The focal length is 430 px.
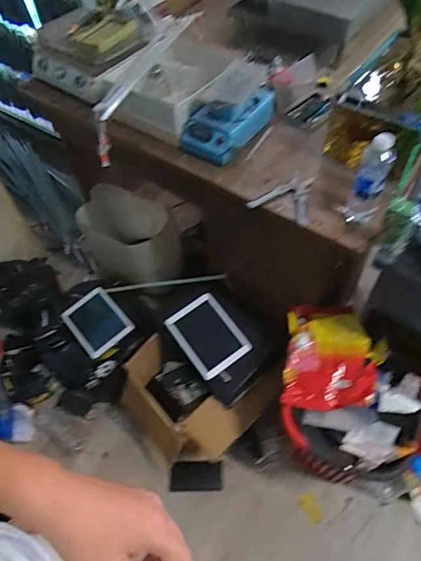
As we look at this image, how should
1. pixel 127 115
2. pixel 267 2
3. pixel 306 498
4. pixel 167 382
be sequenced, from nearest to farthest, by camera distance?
pixel 127 115
pixel 306 498
pixel 167 382
pixel 267 2

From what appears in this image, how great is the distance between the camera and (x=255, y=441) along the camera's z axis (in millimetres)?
1391

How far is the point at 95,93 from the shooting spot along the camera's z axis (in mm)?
1198

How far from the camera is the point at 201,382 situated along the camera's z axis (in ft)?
4.658

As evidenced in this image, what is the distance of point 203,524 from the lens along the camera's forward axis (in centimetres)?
127.9

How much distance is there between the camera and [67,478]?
0.370 m

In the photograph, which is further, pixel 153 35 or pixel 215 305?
pixel 215 305

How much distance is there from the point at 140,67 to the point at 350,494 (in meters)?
1.366

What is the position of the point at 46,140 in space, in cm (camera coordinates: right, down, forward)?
(-84.7, -72.5, 221.8)

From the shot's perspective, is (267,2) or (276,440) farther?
(267,2)

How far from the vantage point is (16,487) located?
0.360 metres

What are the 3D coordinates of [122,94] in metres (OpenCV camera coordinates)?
(-0.218, -0.461, 1.062)

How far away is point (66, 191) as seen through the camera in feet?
6.810

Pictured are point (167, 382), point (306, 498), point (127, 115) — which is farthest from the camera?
point (167, 382)

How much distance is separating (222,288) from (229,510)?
2.290 ft

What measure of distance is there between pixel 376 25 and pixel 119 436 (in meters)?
2.446

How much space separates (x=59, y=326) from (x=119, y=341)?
22.7cm

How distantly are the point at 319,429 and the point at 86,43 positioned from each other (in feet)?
3.890

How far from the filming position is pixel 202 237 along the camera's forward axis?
5.160ft

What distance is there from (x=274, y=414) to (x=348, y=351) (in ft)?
1.360

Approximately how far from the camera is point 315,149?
105.9 cm

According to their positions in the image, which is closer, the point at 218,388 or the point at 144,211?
the point at 218,388

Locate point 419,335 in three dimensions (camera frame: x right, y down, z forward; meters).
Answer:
(0.568, 0.150, 1.165)
